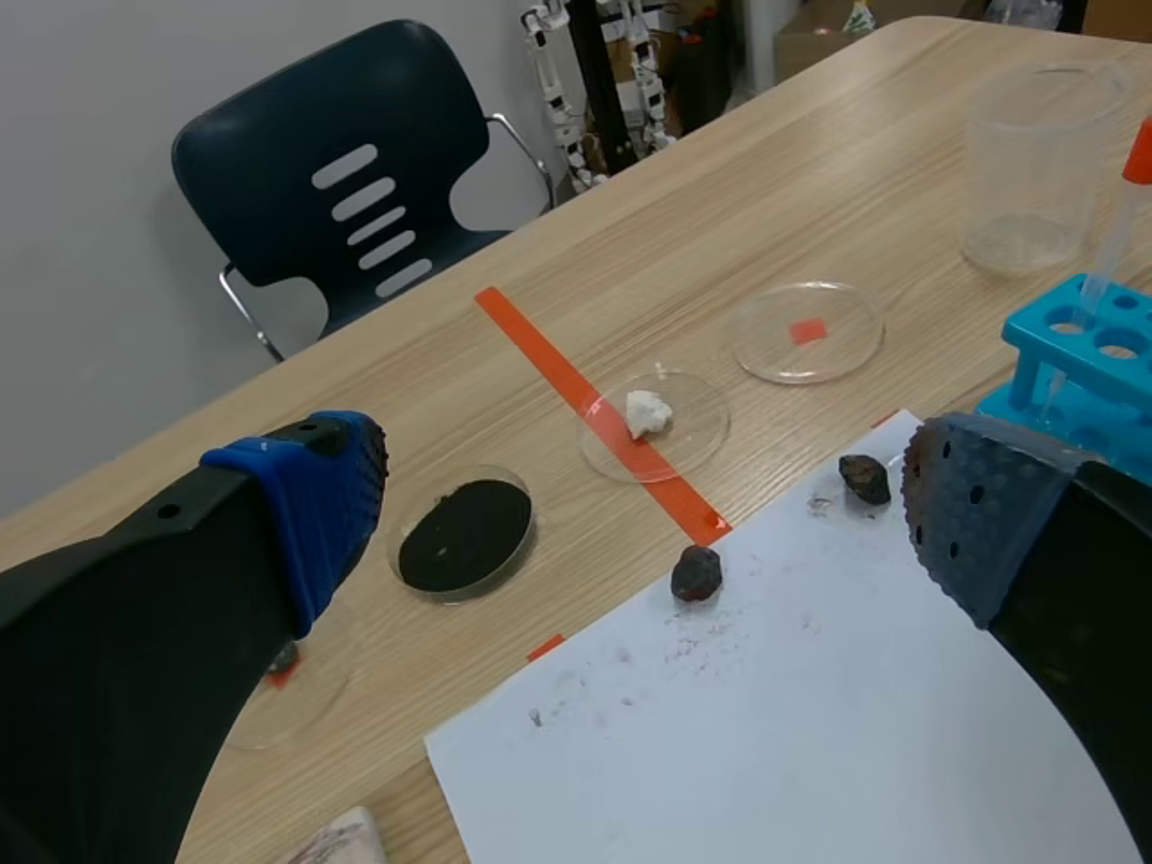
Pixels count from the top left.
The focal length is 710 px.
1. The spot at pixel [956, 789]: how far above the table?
0.000 m.
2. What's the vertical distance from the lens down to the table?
0.306 m.
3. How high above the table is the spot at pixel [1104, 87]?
0.086 m.
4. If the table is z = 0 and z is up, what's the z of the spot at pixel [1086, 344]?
0.074 m.
